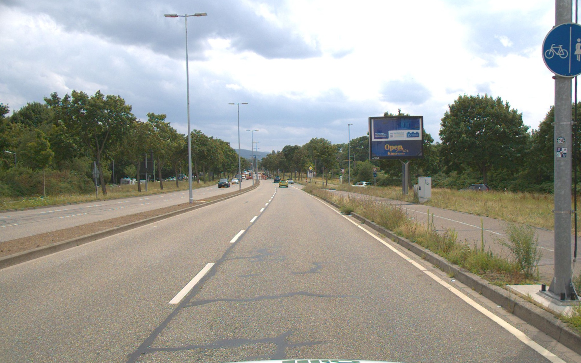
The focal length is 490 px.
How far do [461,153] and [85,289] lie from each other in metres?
58.4

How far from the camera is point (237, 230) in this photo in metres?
14.3

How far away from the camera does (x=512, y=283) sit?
659cm

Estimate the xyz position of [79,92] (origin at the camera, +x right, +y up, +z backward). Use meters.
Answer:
(-21.50, 8.19, -48.61)

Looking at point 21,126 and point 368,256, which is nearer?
point 368,256

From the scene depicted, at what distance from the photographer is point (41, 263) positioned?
28.6 ft

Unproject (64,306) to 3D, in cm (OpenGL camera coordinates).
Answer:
(-274, -145, -580)

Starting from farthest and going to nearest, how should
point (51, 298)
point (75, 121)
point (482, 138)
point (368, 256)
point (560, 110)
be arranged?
point (482, 138) → point (560, 110) → point (75, 121) → point (368, 256) → point (51, 298)

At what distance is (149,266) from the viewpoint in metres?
8.42

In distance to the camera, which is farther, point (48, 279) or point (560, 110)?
point (560, 110)

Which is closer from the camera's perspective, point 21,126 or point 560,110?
point 560,110

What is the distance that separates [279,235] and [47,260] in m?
5.89

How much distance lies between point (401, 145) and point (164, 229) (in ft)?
74.0

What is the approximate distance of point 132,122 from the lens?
51022mm

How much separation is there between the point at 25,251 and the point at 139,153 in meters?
52.3

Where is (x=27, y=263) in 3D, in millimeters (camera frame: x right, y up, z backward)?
(-4737, -1436, -8654)

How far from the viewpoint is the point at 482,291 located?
6.82 metres

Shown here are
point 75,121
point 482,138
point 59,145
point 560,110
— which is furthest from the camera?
point 482,138

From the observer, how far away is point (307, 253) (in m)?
10.0

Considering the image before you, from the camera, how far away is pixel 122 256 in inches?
377

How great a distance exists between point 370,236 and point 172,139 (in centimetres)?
6490

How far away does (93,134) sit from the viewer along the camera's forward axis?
5049 cm

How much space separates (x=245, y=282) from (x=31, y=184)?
46964 mm
